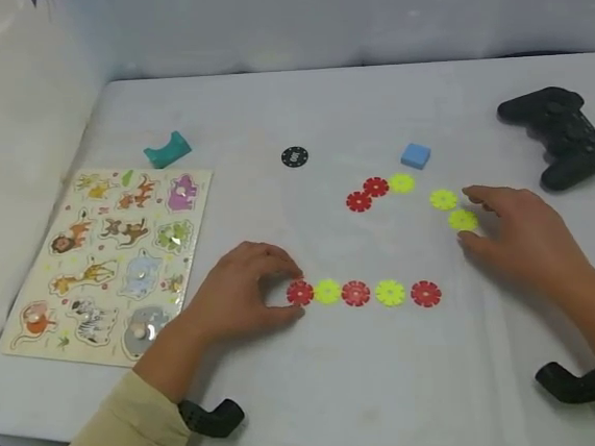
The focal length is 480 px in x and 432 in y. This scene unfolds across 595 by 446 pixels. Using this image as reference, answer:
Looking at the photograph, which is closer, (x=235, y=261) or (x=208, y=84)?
(x=235, y=261)

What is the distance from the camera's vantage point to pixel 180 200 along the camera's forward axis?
26.15 inches

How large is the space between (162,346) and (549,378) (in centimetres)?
36.7

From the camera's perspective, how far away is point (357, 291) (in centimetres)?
57.3

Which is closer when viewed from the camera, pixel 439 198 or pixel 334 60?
pixel 439 198

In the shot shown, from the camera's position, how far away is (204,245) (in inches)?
24.65

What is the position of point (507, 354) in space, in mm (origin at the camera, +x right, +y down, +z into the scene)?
(213, 147, 525)

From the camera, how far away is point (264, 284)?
0.585 m

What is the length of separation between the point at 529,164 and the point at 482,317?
0.745ft

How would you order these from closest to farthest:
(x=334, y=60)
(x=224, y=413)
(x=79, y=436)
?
1. (x=79, y=436)
2. (x=224, y=413)
3. (x=334, y=60)

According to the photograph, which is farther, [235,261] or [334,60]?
[334,60]

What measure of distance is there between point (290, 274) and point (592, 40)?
574 millimetres

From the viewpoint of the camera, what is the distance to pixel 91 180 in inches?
27.57

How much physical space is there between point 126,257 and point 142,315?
93 mm

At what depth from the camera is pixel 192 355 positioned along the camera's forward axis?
1.612 feet

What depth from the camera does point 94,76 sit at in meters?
0.767

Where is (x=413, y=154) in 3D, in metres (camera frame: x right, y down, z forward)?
(0.153, -0.102, 0.640)

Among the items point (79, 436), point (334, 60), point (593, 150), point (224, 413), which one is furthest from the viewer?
point (334, 60)

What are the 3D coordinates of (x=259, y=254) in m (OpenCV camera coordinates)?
(-0.045, 0.039, 0.551)

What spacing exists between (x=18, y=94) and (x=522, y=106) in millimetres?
639

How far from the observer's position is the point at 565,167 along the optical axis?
0.586 metres

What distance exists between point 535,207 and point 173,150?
0.474 m

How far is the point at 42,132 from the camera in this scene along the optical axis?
616 mm
